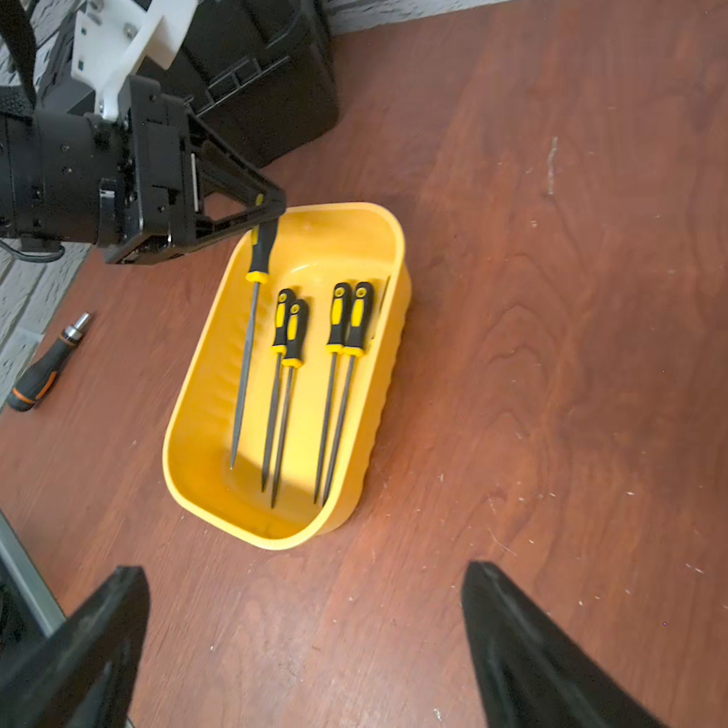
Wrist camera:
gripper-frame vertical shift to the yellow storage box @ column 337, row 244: Up by 9 millimeters
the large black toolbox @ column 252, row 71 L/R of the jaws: Left
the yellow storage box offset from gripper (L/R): Right by 23 millimeters
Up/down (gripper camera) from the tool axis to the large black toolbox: Up
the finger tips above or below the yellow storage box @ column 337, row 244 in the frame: Below
